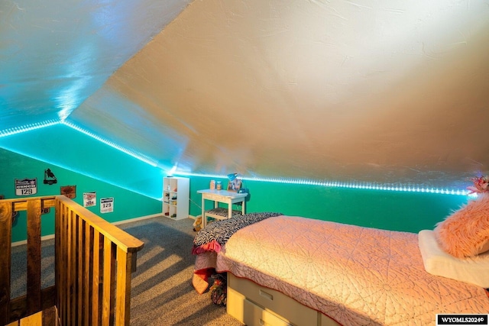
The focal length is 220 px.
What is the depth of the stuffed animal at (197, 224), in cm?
365.0
